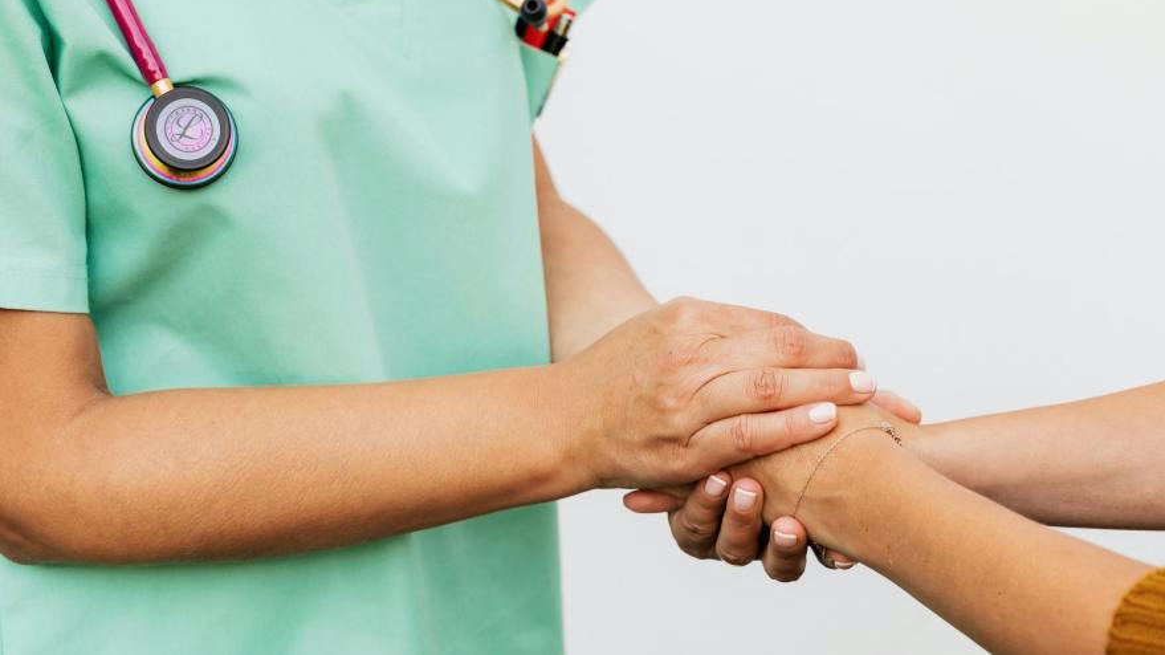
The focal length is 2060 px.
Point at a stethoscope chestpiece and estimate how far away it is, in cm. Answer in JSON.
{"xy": [184, 137], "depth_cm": 88.4}
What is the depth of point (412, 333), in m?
0.998
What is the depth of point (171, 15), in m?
0.911
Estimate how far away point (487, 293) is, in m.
1.021
